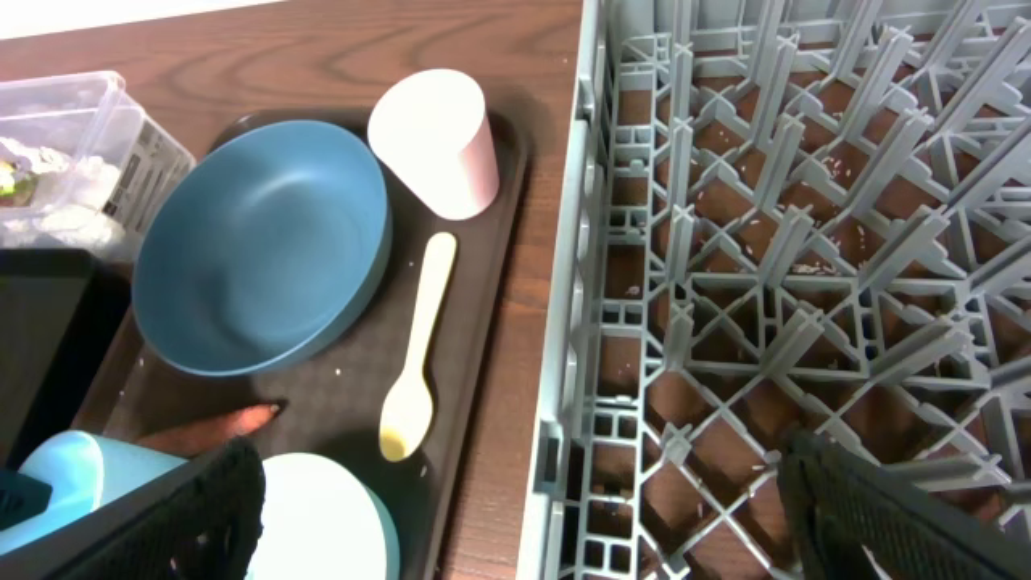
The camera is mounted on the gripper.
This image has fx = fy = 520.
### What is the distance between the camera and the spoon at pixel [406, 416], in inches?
Depth: 13.0 in.

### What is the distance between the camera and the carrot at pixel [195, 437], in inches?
Depth: 13.6 in.

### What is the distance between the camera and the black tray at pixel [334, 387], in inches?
Depth: 14.1 in.

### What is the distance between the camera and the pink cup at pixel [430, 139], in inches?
Depth: 12.9 in.

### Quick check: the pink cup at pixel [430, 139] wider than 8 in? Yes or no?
no

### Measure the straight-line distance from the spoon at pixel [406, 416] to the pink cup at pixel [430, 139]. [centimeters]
That's roughly 17.5 cm.

